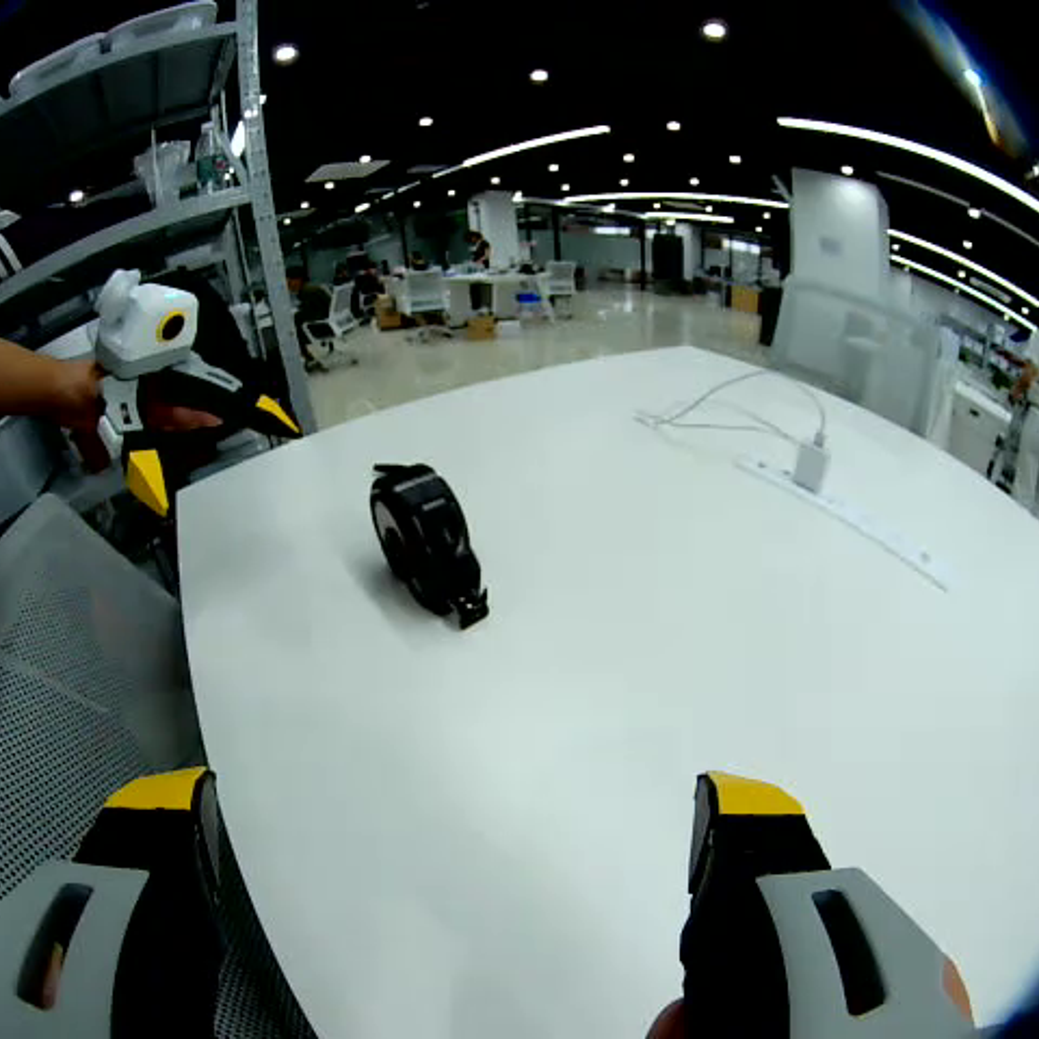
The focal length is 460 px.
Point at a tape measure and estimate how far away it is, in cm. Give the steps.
Position in the image: (418, 520)
Opposite edges: (400, 467), (449, 613)
Apparent size = √((449 - 400)² + (613 - 467)²) = 154 px
Real size ≈ 10.6 cm
Distance from the camera = focal length × real size / apparent size = 460 × 10.6 / 154 = 31.7 cm
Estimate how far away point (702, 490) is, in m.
0.384
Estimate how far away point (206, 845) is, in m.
0.075
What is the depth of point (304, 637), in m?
0.311
